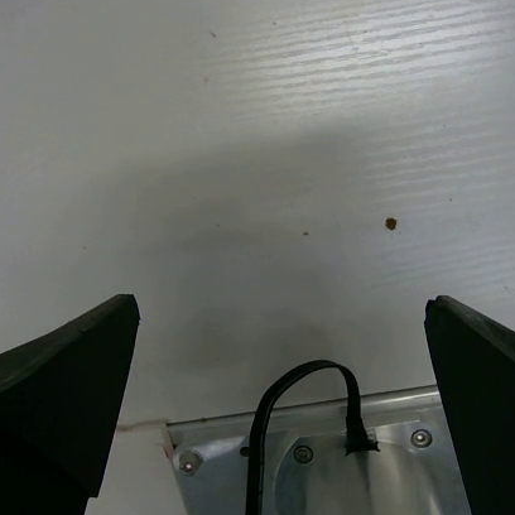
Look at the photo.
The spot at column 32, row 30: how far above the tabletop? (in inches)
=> Around 0.0 inches.
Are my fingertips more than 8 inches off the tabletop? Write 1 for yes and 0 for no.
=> 0.
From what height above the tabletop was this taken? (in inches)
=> Around 9.1 inches.
